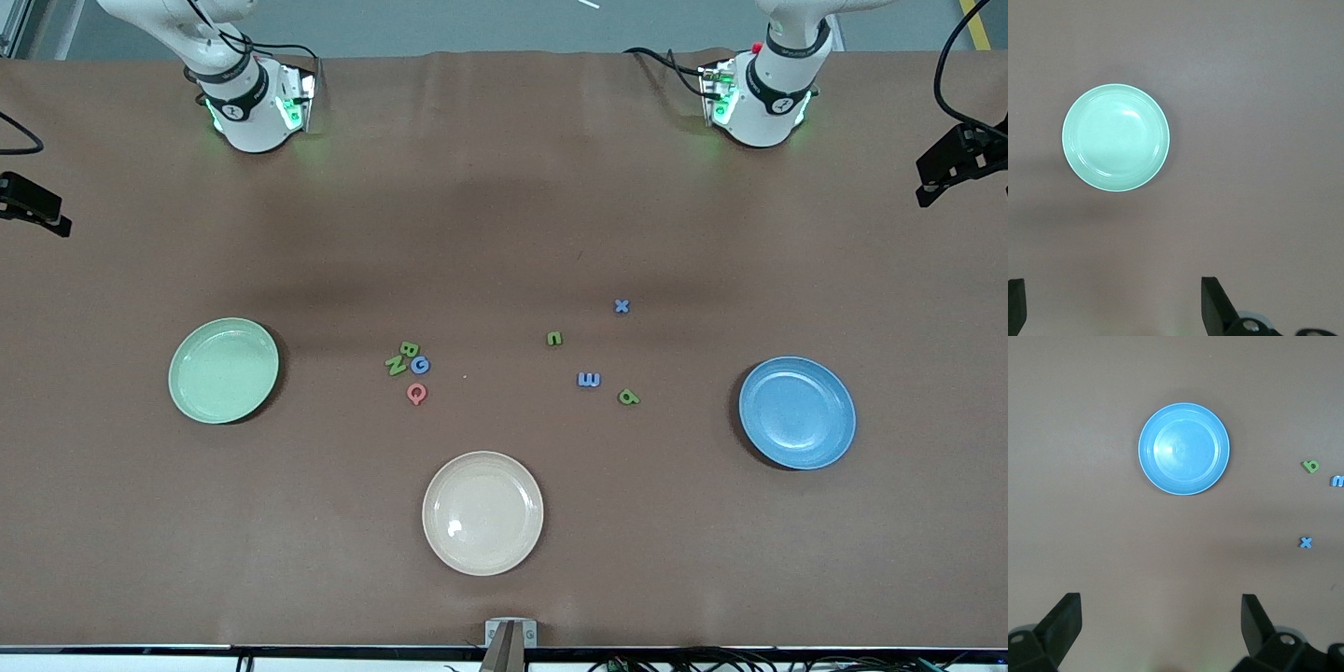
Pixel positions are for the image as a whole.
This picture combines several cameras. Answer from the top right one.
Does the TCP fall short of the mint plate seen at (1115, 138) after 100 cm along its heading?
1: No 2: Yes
1

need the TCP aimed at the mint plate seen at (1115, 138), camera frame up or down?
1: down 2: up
2

